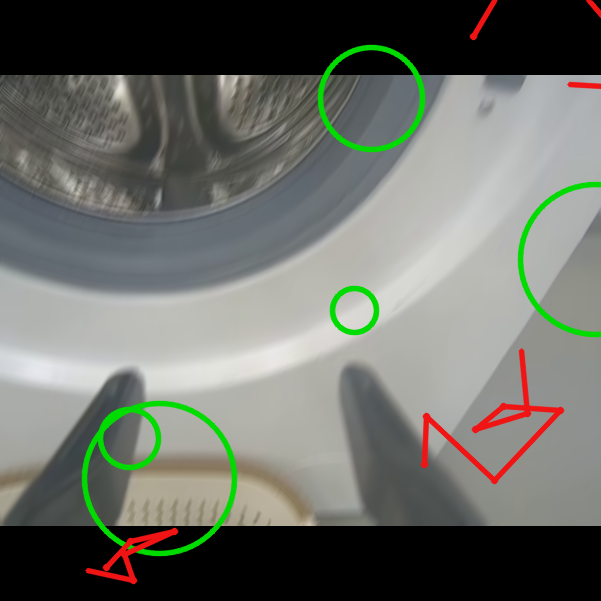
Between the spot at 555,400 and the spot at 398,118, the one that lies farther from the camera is the spot at 555,400.
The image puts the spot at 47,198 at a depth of 31.2cm.
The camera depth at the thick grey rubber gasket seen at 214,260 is 31.6cm.
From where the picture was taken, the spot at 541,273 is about 35.0cm away.
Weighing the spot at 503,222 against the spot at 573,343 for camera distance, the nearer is the spot at 503,222.
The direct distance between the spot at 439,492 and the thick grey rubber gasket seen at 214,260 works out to 25.7cm.
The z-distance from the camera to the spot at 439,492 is 7.5cm.
